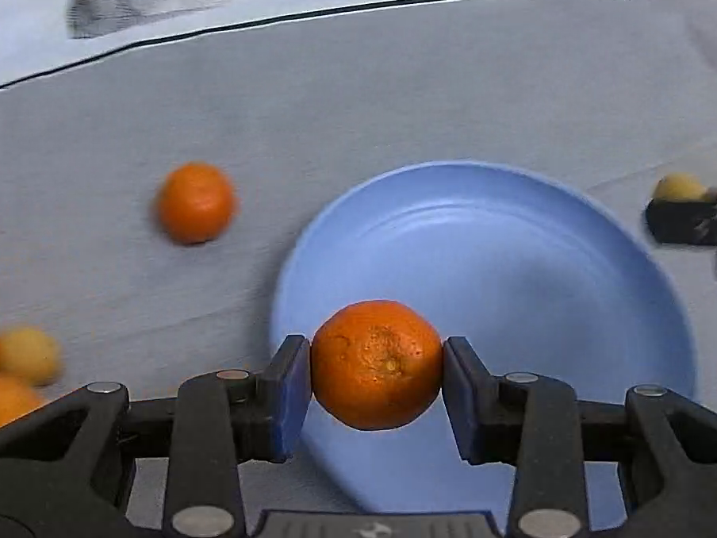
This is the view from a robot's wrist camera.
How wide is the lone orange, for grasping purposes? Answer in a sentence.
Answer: The physical width of the lone orange comes out to 1.6 inches.
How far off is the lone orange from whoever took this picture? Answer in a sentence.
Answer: From where the picture was taken, the lone orange is about 11.1 inches away.
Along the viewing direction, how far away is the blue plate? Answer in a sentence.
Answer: From the viewpoint of this photo, the blue plate is 12.2 inches away.
